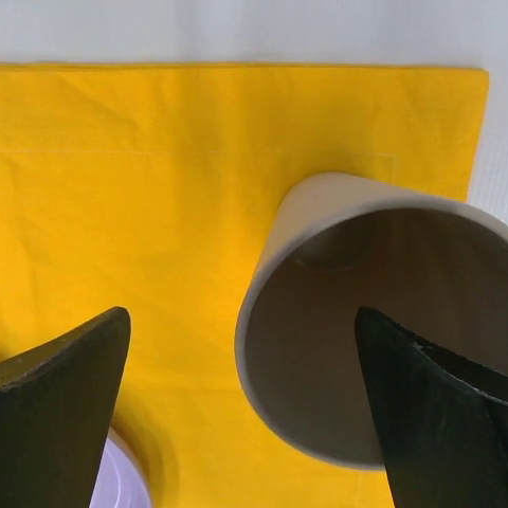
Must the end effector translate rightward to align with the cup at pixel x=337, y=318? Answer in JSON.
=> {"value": true}
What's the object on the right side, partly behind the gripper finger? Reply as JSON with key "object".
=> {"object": "cup"}
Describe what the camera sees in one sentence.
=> A pale cup lies on its side on a yellow cloth over a white surface, with two dark gripper fingers in the foreground and part of a light purple object at the bottom left.
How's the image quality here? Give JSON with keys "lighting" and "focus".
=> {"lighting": "bright enough to see clearly, with soft shadows", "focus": "slightly soft"}
